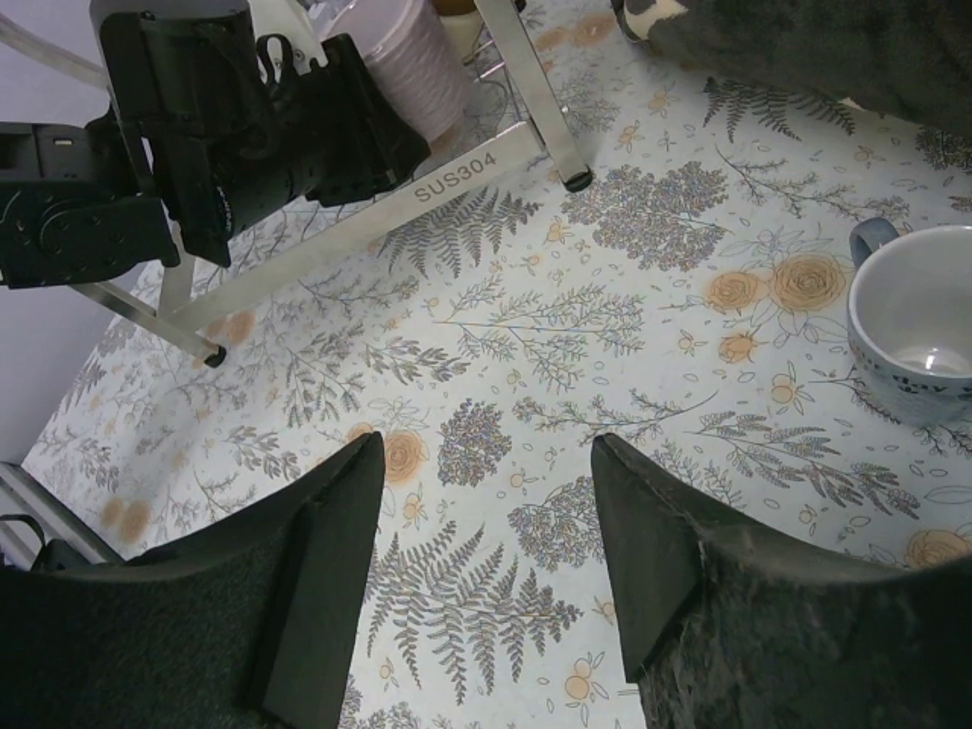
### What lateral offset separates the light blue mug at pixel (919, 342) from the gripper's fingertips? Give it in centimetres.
22.1 centimetres right

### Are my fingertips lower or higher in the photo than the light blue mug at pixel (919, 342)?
lower

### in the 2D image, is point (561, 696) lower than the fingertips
yes

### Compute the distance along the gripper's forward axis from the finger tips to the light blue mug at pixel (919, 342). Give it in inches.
4.9 inches

